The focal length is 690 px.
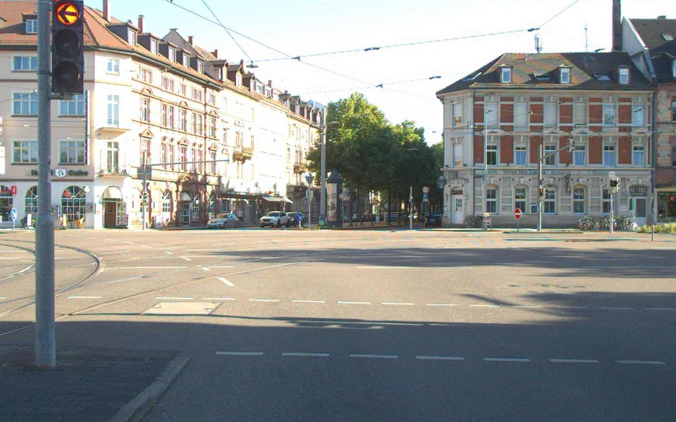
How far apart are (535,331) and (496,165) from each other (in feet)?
167

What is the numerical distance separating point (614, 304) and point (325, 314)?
493cm

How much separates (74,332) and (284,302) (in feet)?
11.3

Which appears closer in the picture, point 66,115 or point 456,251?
point 456,251

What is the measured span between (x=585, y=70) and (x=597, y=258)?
44831mm

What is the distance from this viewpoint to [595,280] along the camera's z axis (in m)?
14.5

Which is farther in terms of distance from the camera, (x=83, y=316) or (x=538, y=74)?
(x=538, y=74)

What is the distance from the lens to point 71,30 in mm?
6020

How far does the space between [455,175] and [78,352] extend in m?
54.1

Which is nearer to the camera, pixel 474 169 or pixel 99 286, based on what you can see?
pixel 99 286

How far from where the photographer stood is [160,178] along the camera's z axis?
63112mm

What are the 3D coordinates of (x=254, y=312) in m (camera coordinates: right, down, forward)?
(-1.14, 1.33, 9.44)

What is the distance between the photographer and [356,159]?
68703 mm

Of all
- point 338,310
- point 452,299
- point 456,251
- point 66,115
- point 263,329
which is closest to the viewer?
point 263,329

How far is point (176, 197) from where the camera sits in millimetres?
67106

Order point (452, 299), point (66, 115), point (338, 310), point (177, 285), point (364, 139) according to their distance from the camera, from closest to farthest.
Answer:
point (338, 310)
point (452, 299)
point (177, 285)
point (66, 115)
point (364, 139)

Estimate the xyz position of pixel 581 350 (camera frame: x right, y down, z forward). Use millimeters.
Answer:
(2665, 1459, 7590)

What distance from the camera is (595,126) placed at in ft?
191

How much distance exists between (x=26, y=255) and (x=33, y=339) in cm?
1392

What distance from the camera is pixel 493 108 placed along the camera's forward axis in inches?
2290

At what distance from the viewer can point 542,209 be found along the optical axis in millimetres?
58119

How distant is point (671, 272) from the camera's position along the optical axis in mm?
16505

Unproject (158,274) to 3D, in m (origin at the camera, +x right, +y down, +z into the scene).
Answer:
(-3.81, 1.28, 14.56)
